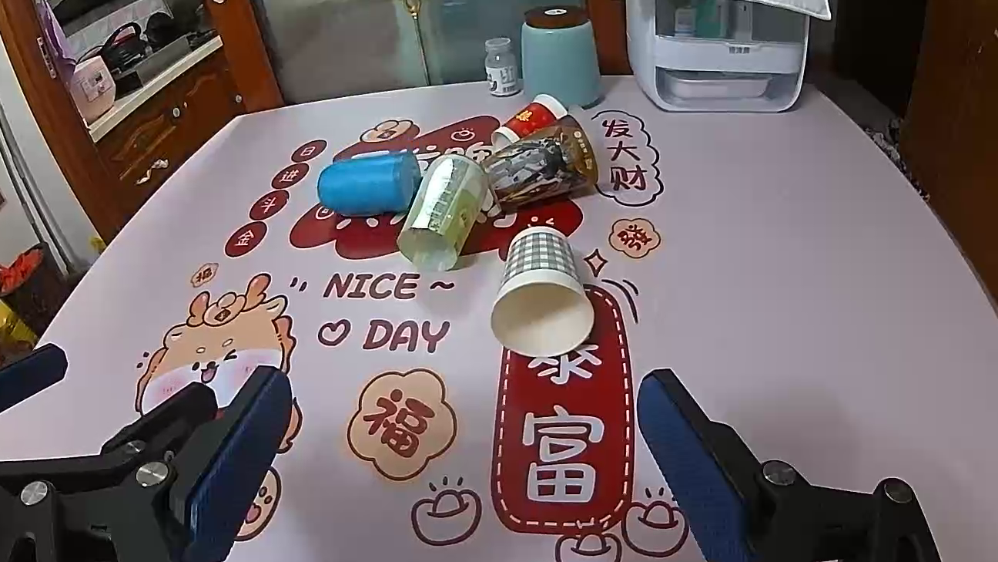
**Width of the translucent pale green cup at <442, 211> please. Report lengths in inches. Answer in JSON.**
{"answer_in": 2.3}

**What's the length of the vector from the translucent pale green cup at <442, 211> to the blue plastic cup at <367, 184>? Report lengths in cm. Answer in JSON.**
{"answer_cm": 10.9}

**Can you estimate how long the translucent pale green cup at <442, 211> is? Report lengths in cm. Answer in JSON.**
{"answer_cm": 11.8}

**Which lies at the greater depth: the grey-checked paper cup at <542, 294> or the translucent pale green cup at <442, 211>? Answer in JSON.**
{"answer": "translucent pale green cup"}

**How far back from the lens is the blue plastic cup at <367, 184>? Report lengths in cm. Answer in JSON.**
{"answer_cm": 48.0}

